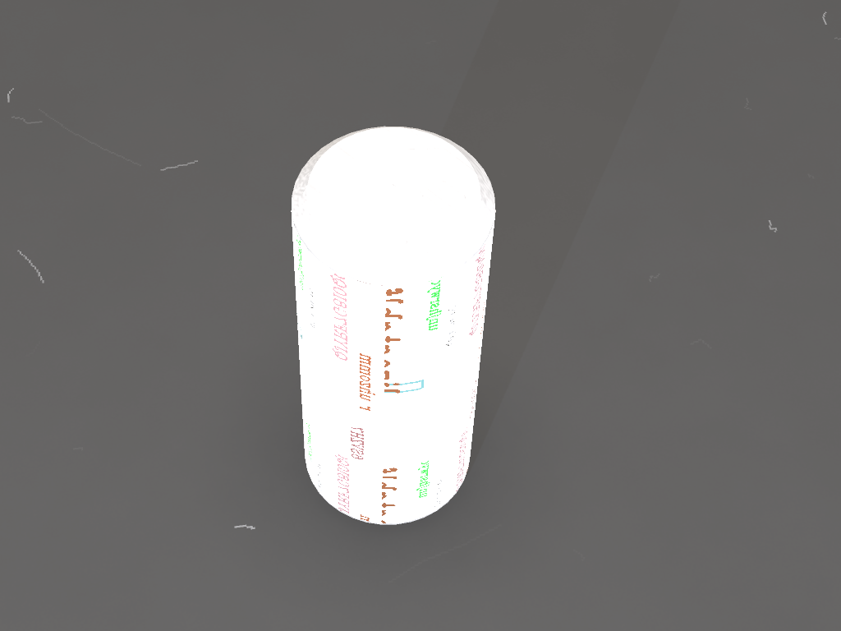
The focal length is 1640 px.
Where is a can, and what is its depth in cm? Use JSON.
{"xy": [390, 317], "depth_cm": 42.3}
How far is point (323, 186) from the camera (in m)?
0.424
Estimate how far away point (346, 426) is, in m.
0.472
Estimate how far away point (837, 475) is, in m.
0.534
